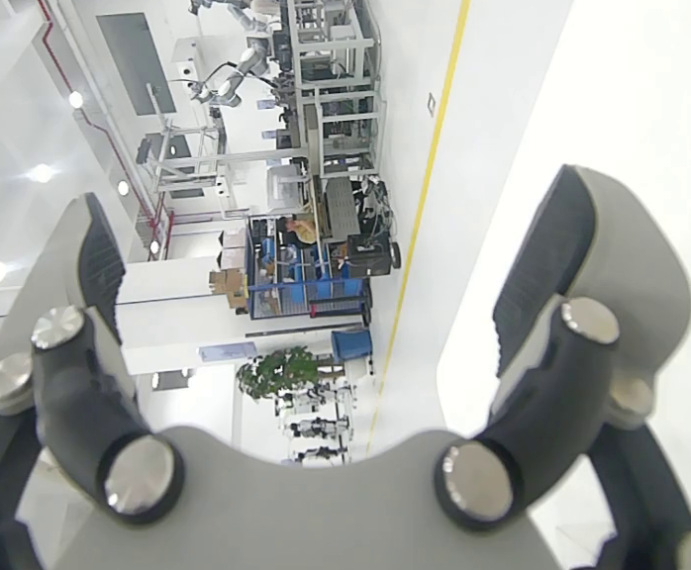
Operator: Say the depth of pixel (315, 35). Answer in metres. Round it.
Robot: Pixel (315, 35) appears at a camera distance of 3.74 metres.
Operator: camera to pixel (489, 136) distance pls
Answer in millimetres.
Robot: Pixel (489, 136) has a depth from the camera of 1986 millimetres.
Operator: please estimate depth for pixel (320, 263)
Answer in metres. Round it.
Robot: Pixel (320, 263) lies at roughly 5.30 metres from the camera.
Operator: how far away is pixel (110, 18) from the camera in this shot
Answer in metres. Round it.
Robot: The distance from the camera to pixel (110, 18) is 5.58 metres.
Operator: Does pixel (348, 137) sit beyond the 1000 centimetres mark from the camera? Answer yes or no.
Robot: no
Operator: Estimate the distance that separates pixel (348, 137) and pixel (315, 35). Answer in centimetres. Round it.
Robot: Measured in 3D, the distance from pixel (348, 137) to pixel (315, 35) is 108 centimetres.
